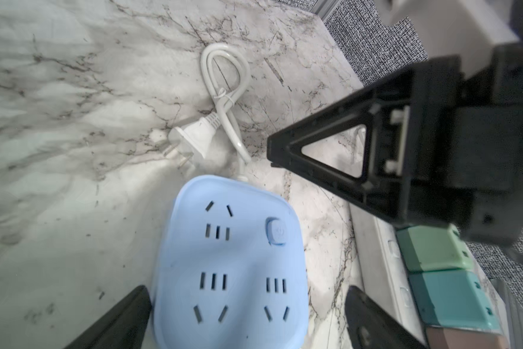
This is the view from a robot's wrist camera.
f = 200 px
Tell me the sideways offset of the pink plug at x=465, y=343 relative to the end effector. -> right 177 millimetres
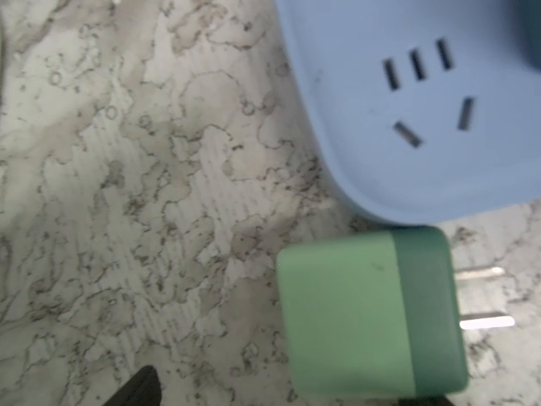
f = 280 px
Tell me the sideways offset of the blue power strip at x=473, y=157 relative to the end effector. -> right 57 millimetres
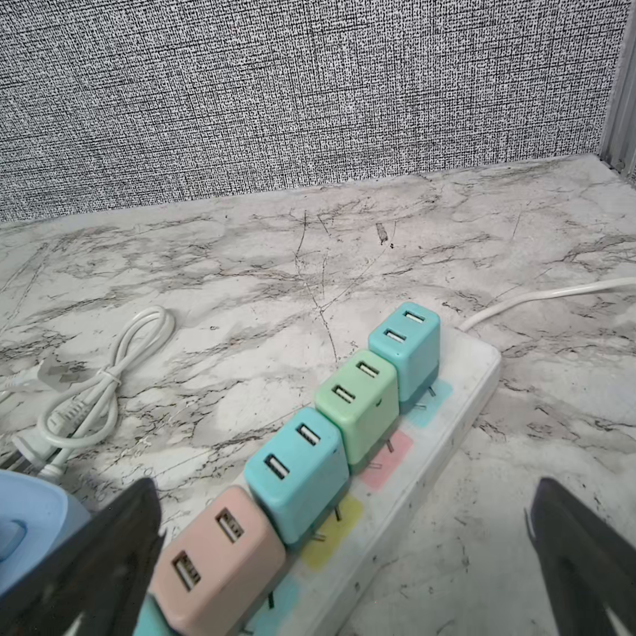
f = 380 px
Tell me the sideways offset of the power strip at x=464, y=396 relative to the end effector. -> right 67 millimetres
